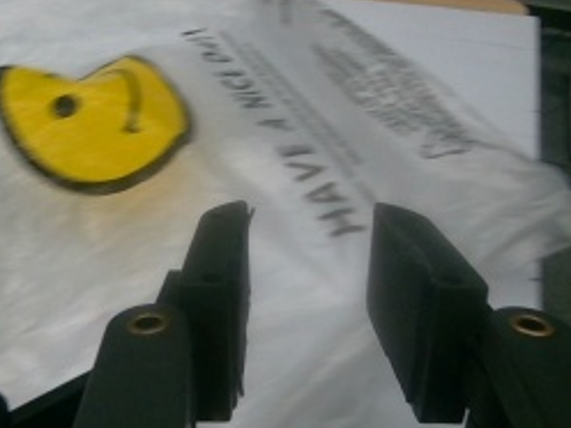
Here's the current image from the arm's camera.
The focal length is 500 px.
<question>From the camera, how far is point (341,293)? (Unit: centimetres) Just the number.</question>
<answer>18.2</answer>
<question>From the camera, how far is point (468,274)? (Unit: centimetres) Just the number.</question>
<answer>7.5</answer>
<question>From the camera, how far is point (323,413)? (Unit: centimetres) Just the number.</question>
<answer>15.0</answer>
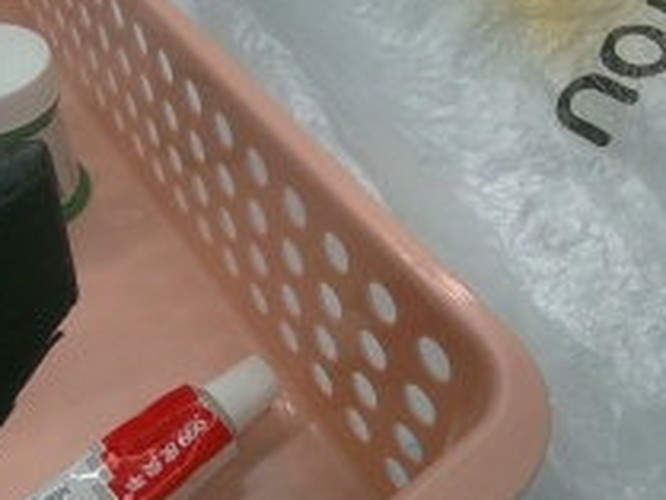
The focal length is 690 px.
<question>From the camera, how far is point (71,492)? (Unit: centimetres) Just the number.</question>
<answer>15.9</answer>
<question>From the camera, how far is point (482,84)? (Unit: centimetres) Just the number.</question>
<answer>28.9</answer>
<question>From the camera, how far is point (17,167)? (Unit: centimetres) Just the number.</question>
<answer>7.7</answer>
